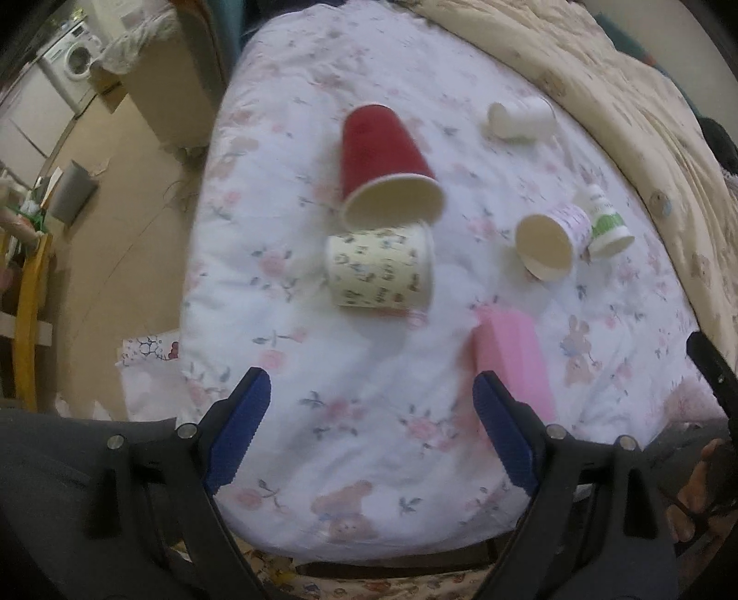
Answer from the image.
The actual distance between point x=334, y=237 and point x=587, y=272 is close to 29.9 cm.
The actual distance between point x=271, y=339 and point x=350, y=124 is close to 19.9 cm.
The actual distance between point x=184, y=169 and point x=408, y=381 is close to 102.5 cm.
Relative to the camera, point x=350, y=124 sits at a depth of 22.6 cm.
